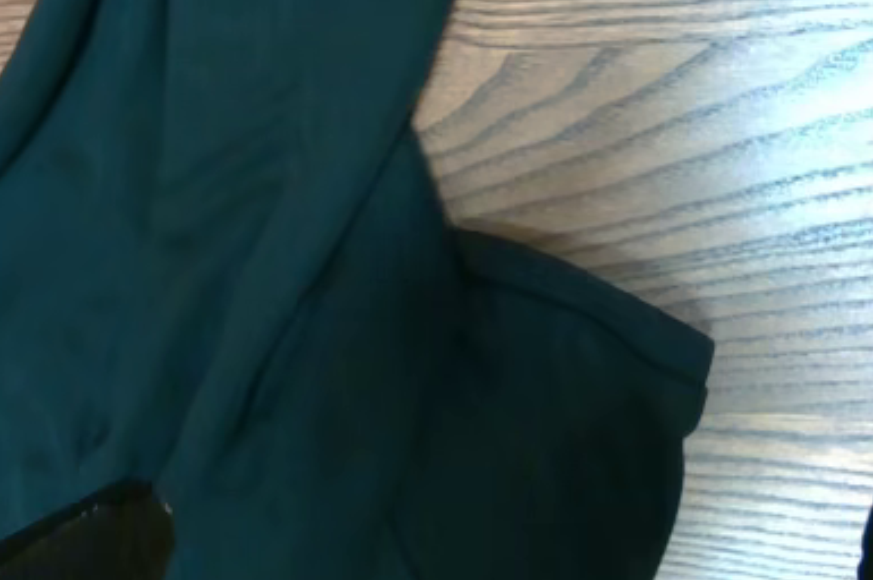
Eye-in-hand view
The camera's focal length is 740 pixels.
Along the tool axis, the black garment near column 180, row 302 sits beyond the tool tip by 15 centimetres.
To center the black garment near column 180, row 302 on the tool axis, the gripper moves 11 centimetres left and 5 centimetres down.
